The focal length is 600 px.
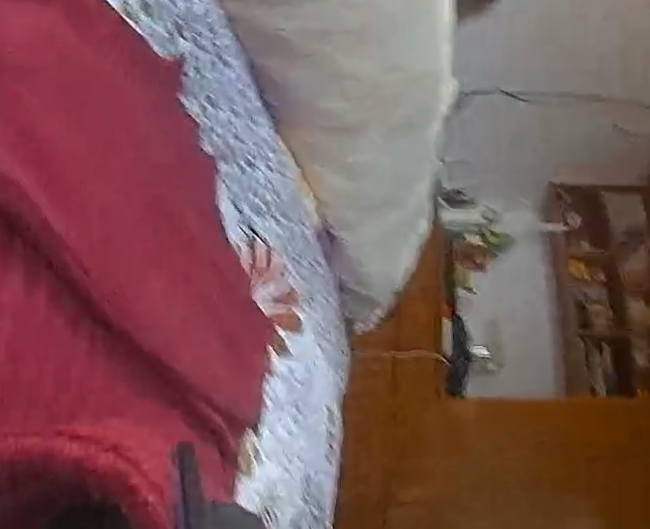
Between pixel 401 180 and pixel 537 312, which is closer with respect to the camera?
pixel 401 180

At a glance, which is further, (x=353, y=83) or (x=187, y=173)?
(x=353, y=83)

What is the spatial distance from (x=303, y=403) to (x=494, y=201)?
2.507 meters

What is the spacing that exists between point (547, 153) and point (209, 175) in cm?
258.7

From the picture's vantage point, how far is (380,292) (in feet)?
3.773

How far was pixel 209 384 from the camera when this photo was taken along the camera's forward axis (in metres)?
0.448

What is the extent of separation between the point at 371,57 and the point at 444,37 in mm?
112

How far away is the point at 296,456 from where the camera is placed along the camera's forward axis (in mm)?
686

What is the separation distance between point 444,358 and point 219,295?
5.856 ft

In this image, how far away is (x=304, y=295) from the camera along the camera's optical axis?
78.4 cm

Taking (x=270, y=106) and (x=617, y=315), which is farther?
(x=617, y=315)

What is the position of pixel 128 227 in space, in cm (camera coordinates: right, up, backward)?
(-11.6, 2.3, -33.9)

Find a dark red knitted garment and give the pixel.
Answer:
[5,312]

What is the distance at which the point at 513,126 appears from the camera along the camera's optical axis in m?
2.594

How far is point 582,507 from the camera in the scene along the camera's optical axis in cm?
180.4

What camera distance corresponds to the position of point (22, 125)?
234 mm

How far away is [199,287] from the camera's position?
453 millimetres

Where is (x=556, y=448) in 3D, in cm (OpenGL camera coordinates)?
(85.3, -60.3, -192.0)
